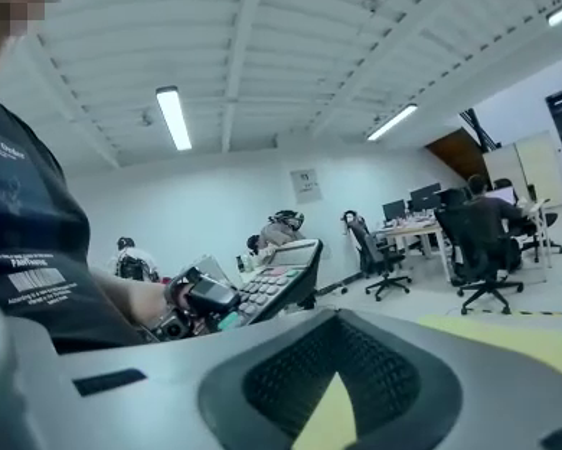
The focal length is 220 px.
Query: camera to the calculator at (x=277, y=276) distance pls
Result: roughly 0.8 ft
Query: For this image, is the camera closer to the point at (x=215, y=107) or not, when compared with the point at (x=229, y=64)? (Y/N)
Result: N
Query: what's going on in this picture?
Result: someone in a dark printed t-shirt is holding a calculator up close to the camera in a bright office or workshop, with desks, chairs and other people in the background.
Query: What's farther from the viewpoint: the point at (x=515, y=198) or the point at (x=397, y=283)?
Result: the point at (x=397, y=283)
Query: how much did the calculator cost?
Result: i can't tell its price from a photo.
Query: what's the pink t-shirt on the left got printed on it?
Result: the shirt is dark, with white print
